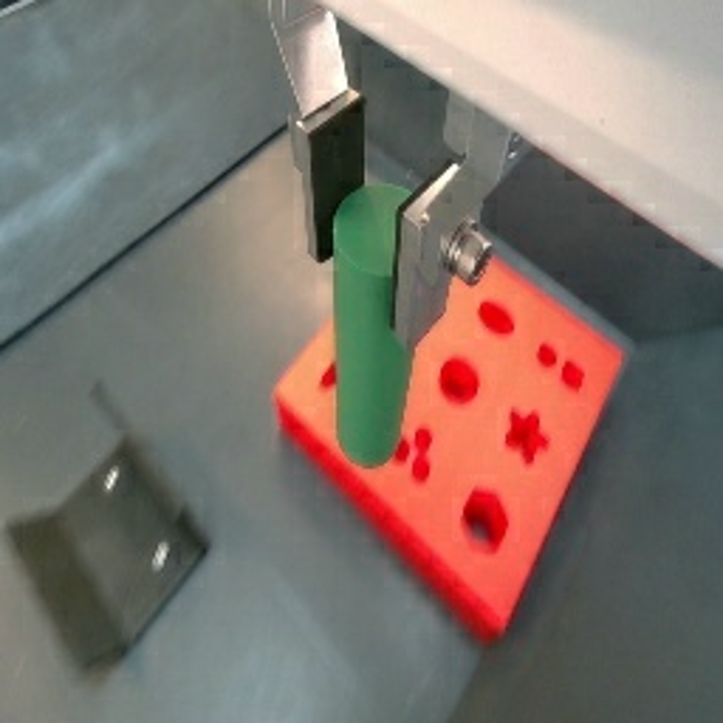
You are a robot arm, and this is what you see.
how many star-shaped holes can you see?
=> there's one star-shaped hole.
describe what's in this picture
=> a gripper is holding a green cylinder above a red board with variously shaped holes, with a dark metal bracket off to the left on a grey surface.
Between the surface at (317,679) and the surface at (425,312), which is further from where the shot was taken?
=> The surface at (317,679) is deeper.
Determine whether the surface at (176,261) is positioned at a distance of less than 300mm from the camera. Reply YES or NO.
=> NO
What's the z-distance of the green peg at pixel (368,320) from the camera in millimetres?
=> 146mm.
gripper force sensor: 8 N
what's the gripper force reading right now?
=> it's 8 N
